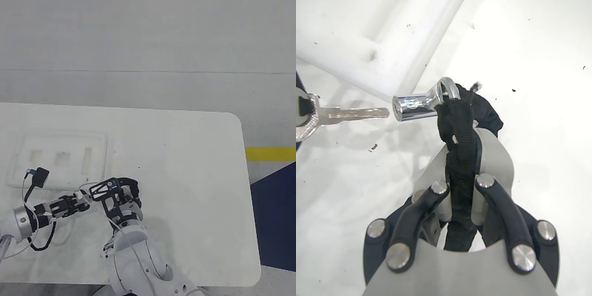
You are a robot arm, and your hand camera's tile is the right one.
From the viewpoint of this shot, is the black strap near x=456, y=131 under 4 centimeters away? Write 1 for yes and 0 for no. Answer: 0
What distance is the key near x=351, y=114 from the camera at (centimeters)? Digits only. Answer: 11.0
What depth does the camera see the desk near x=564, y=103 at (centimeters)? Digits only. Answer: 22.1
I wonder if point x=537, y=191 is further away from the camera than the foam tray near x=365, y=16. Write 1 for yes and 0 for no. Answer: 1
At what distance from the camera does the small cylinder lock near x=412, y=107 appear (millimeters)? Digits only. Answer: 112
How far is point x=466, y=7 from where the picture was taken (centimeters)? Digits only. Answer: 21.8
